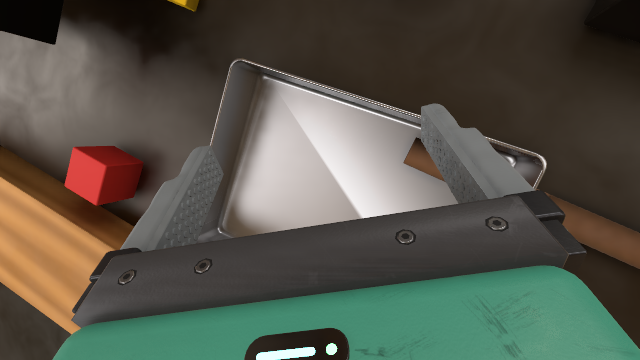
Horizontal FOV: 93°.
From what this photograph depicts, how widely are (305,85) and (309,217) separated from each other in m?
0.133

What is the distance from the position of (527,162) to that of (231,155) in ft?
0.879

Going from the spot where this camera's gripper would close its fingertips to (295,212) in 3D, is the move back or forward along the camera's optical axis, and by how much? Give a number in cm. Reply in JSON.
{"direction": "forward", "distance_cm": 15.8}

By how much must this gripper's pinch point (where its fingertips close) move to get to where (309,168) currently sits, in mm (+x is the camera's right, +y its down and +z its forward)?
(-9, 9, 147)

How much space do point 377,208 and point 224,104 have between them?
0.173 metres

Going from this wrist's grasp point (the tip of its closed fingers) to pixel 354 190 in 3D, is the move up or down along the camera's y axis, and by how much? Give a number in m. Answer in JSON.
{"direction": "down", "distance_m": 0.031}

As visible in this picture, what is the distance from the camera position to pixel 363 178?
29.7cm

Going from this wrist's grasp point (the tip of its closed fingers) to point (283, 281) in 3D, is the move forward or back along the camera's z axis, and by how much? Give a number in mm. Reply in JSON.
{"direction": "back", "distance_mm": 95}

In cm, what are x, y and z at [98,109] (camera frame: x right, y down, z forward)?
(-27.7, -8.8, 38.0)

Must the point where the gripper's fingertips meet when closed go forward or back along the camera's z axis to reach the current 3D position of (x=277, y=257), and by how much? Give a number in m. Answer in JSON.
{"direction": "back", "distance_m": 0.089}

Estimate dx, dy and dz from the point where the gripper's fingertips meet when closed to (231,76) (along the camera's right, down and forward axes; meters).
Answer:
(-0.076, -0.071, 0.105)

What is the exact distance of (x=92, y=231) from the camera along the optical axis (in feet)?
1.141

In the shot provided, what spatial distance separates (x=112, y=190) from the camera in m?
0.345

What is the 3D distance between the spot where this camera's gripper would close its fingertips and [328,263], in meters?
0.102

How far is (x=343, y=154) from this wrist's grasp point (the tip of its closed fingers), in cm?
13.9

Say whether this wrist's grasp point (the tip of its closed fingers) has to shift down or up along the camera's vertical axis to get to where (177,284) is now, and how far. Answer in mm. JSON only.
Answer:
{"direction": "down", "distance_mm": 46}

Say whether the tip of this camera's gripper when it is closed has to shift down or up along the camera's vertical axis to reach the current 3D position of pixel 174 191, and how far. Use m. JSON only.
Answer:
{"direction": "down", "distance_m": 0.025}

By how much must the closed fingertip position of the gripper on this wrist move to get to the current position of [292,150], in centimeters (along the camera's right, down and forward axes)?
(-2.6, -1.0, 15.0)

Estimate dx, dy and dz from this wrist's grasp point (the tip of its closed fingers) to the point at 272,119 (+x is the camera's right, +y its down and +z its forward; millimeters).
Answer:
(-47, -42, 151)

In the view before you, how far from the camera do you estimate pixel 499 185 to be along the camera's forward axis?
9.6cm
